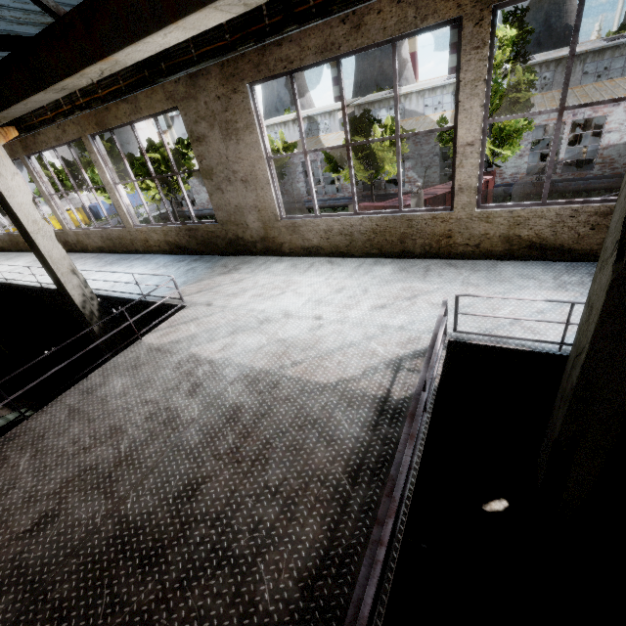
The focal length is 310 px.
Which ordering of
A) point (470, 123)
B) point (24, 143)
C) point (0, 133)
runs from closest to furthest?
point (470, 123) → point (0, 133) → point (24, 143)

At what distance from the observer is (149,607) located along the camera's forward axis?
7.43 ft

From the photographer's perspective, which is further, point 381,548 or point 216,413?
point 216,413

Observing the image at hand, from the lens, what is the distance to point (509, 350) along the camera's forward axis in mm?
3805

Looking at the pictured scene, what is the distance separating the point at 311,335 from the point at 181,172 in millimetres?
6084

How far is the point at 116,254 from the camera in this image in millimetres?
11227

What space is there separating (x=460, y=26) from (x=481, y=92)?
89 centimetres

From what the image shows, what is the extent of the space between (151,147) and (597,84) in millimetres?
34940

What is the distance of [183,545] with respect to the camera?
8.46 ft

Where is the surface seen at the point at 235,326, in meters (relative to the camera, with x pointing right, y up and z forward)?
(-1.35, -0.23, 5.42)

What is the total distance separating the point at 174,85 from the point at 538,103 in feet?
83.8

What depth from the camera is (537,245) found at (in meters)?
5.25

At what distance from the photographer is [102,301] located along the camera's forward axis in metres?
13.9

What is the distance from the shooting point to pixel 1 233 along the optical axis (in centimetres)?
1515

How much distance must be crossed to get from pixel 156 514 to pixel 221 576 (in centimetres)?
91

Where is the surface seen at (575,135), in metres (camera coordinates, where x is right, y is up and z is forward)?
(23.97, 16.20, 28.56)

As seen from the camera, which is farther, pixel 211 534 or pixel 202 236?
pixel 202 236

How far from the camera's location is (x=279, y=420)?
11.5 feet

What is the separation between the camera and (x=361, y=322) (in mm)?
4812

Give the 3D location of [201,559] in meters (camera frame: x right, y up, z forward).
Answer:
(-0.87, -1.94, 2.46)

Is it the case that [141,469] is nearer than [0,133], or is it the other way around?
[141,469]

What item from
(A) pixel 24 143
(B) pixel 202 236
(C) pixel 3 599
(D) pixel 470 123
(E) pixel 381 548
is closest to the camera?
(E) pixel 381 548

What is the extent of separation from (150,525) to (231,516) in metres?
0.75
